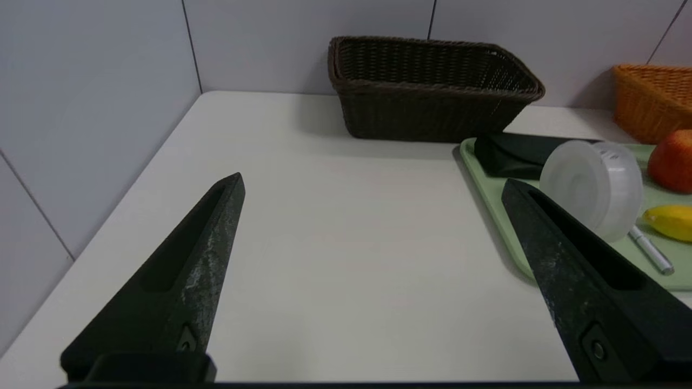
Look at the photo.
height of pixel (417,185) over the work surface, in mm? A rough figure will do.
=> 0 millimeters
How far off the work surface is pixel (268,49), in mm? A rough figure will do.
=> 78 millimeters
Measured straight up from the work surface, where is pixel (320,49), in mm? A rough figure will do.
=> 82 millimeters
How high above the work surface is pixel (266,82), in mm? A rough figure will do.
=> 20 millimeters
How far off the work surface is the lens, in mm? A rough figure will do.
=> 266 millimeters
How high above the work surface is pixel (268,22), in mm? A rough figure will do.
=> 121 millimeters
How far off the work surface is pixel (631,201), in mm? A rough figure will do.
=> 78 millimeters
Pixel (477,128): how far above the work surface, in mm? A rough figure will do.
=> 33 millimeters
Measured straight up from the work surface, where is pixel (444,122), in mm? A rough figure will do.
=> 42 millimeters
